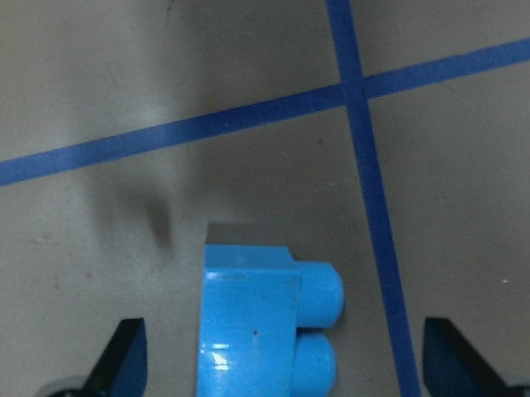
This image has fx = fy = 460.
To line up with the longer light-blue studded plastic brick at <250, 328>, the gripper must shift left.
